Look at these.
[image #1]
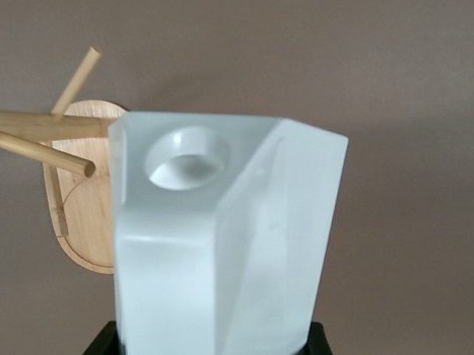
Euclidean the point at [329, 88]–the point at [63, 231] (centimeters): 38.2
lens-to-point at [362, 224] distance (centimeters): 52.7
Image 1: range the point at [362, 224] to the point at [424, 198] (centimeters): 9.2
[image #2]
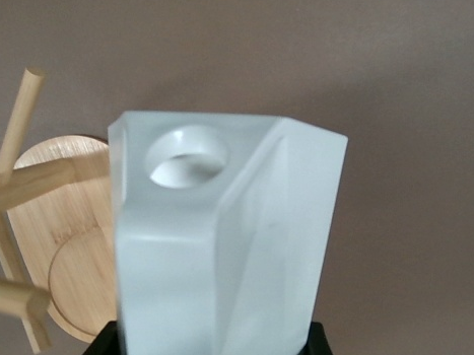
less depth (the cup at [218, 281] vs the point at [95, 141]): cup at [218, 281]
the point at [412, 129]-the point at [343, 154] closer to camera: point at [343, 154]
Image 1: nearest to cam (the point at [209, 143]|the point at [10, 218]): point at [209, 143]
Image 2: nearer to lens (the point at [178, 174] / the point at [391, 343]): point at [178, 174]
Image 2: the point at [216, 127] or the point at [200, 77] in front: point at [216, 127]
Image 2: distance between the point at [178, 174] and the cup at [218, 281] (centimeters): 2.9
